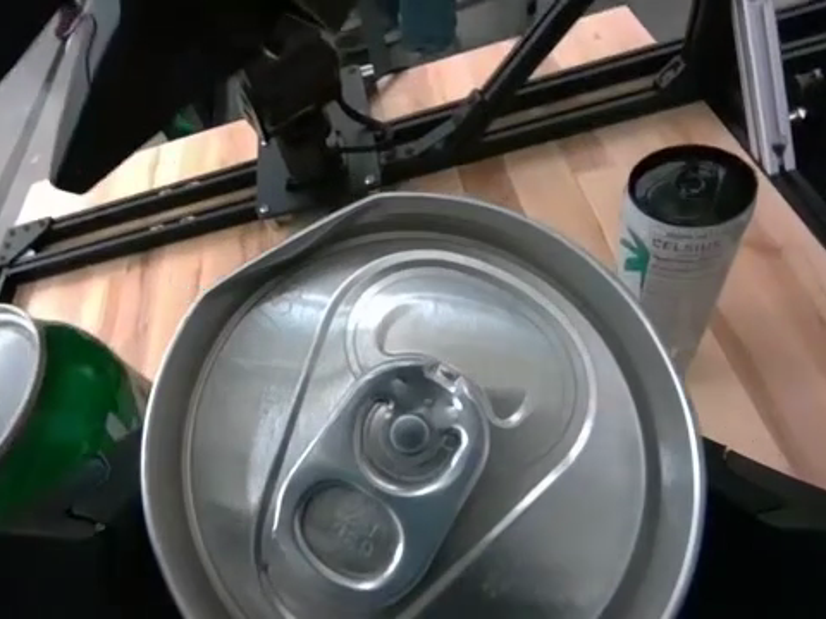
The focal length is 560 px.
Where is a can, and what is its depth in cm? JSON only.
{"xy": [690, 196], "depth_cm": 26.4}
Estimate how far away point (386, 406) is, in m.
0.070
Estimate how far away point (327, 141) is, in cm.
52.0
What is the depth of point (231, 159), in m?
0.648
